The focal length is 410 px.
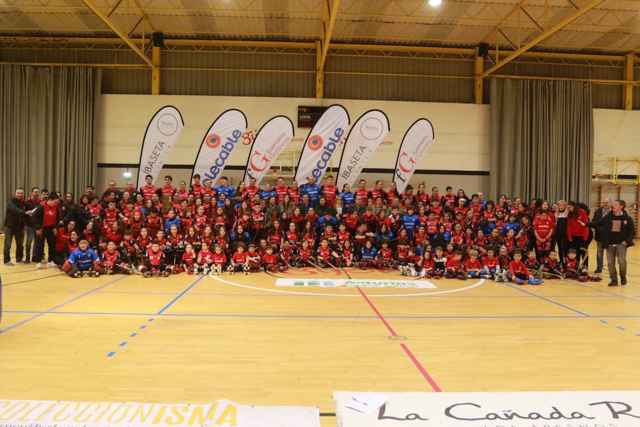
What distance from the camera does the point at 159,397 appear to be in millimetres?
3271

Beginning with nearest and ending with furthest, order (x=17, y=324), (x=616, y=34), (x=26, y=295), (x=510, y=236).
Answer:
(x=17, y=324), (x=26, y=295), (x=510, y=236), (x=616, y=34)

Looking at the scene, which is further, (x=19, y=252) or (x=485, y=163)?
(x=485, y=163)

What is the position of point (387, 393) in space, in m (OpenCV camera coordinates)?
(0.56, 1.48, 3.39)

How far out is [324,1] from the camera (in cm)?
1416

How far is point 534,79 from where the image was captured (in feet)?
60.0

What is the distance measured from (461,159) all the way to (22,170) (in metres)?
18.8

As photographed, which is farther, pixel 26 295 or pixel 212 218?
pixel 212 218

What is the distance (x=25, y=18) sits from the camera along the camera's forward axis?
52.0ft

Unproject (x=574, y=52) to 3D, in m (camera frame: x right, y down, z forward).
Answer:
(11.45, -7.22, 18.53)

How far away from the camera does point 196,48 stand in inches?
693

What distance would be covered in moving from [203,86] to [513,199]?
46.6 ft

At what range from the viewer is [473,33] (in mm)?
16844

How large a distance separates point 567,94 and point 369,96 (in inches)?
350

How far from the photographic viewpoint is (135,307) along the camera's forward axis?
6031 mm

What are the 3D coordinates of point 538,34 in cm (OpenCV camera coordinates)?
(894, -732, 1688)

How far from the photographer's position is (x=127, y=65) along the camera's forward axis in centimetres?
1734

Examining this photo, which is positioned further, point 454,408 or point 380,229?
point 380,229

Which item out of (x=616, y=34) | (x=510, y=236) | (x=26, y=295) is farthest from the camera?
(x=616, y=34)

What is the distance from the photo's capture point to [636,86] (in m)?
19.2

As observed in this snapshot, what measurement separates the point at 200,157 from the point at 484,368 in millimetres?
13350

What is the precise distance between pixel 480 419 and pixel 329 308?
3.43m

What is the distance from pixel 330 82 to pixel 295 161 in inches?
151
